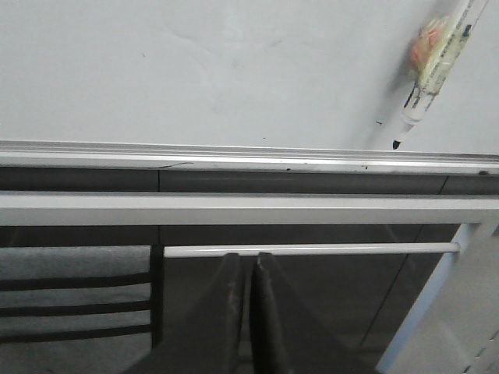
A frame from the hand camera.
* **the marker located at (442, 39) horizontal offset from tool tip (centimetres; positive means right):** +12.2
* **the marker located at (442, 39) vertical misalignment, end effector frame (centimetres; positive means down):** -6.4
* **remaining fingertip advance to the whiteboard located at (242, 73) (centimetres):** 15.5
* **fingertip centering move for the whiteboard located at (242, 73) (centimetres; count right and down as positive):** (-0.3, -4.4)
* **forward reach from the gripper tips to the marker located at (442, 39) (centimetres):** 15.5
